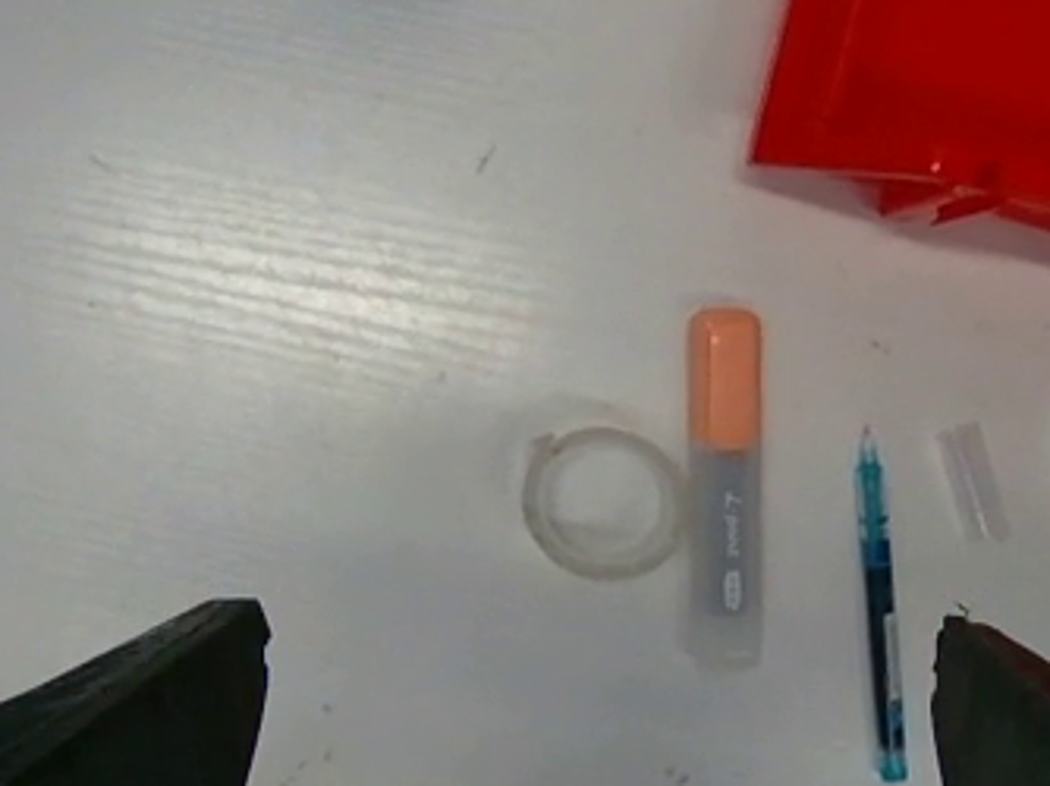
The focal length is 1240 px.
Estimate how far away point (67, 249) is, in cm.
37.5
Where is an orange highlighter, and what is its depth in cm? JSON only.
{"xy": [721, 331], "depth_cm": 39.4}
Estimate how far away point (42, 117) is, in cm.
37.1
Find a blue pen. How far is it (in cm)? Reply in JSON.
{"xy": [881, 620], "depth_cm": 42.1}
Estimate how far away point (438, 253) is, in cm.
39.2
